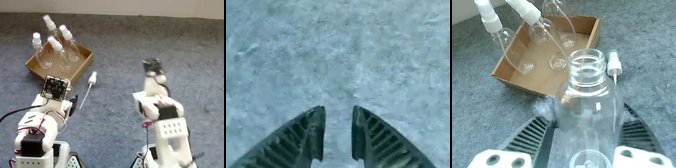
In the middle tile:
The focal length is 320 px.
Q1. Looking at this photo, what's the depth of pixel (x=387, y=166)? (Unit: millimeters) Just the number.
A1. 97

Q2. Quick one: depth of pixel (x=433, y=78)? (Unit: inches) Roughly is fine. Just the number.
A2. 8

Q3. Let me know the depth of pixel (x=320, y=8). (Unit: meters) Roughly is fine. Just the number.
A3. 0.22

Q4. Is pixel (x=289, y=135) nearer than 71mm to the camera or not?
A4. no

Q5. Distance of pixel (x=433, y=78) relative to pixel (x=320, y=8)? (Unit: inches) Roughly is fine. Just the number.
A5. 4

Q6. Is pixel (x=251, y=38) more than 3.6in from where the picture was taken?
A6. yes

